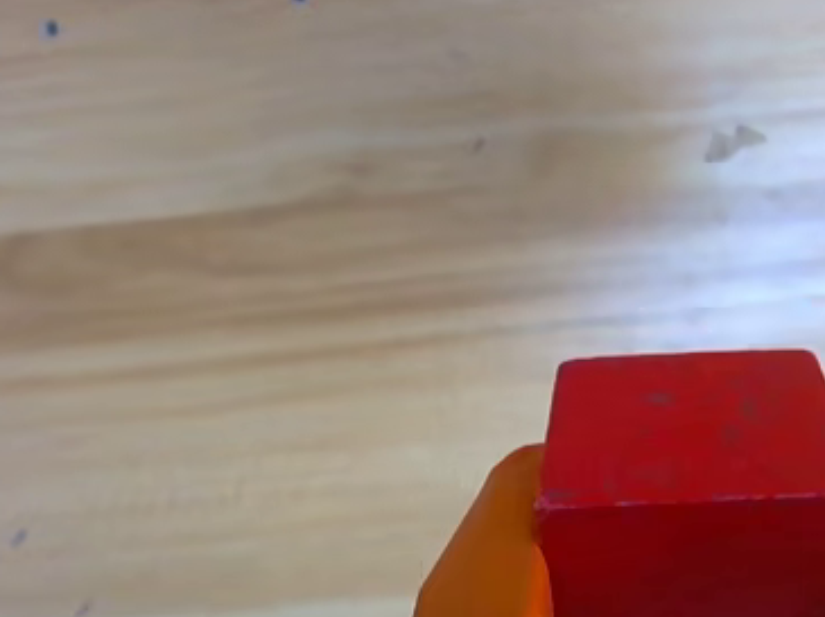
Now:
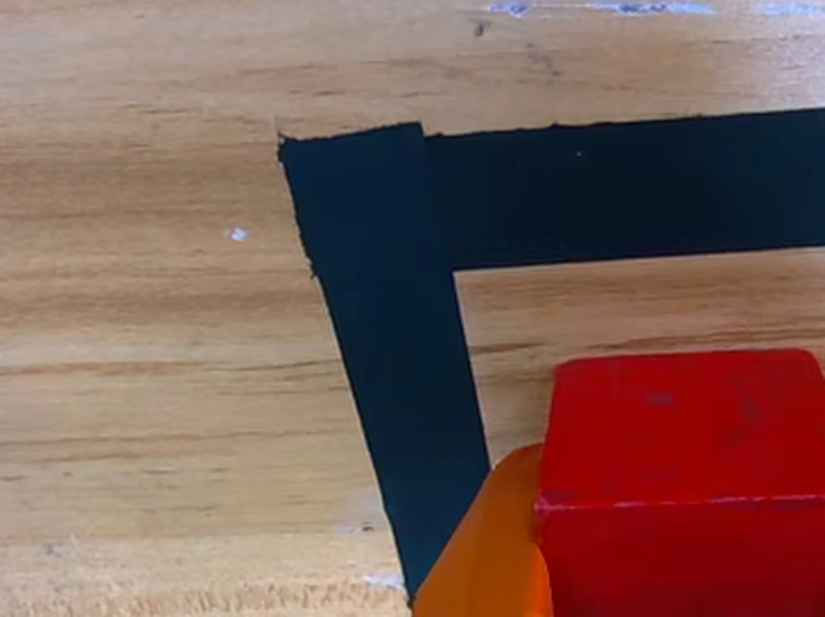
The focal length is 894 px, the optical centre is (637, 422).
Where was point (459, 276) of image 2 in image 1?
out of view
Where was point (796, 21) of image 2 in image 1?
out of view
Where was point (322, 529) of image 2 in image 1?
out of view
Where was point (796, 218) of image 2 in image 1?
out of view
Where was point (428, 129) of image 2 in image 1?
out of view
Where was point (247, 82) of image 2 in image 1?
out of view
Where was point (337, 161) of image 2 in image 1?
out of view
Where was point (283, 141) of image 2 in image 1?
out of view
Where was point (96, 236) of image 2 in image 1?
out of view
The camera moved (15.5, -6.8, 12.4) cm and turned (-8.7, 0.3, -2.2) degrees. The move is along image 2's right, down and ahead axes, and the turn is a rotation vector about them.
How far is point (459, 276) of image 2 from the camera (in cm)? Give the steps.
Match in image 1: out of view, so can't triangulate
Depth ≈ 13.1 cm
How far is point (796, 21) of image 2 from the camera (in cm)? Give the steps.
Match in image 1: out of view, so can't triangulate
Depth ≈ 11.2 cm
